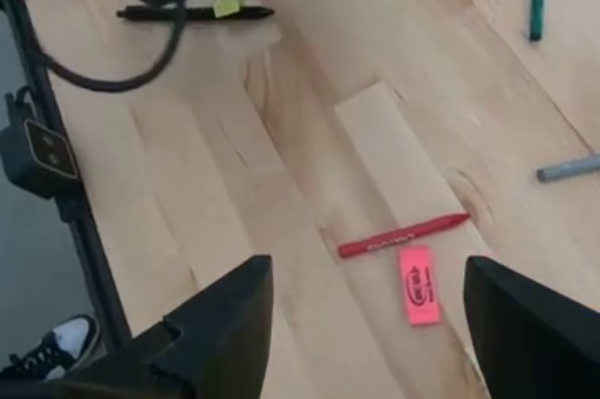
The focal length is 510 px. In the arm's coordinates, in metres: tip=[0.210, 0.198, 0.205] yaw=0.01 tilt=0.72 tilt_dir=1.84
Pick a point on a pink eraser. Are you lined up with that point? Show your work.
Pink eraser: pixel (420, 287)
Where the gripper would land if it went straight down: (424, 331)
Error right in the image ≈ 0.000 m
Error up in the image ≈ 0.027 m
Image right, in the arm's axes = (cos(yaw), sin(yaw)) = (cos(0.01), sin(0.01)) = (1.000, 0.010)
Image up, in the arm's axes = (-sin(yaw), cos(yaw)) = (-0.010, 1.000)
Move = error right × image right + error up × image up = 0.000 × (1.000, 0.010) + 0.027 × (-0.010, 1.000) = (0.000, 0.027) m
Goal = tip + move = (0.210, 0.198) + (0.000, 0.027) = (0.210, 0.225) m
Distance to move = √(0.000² + 0.027²) = 0.027 m
Lined up (within 0.02 m)? 0.027 ≥ 0.02, so no
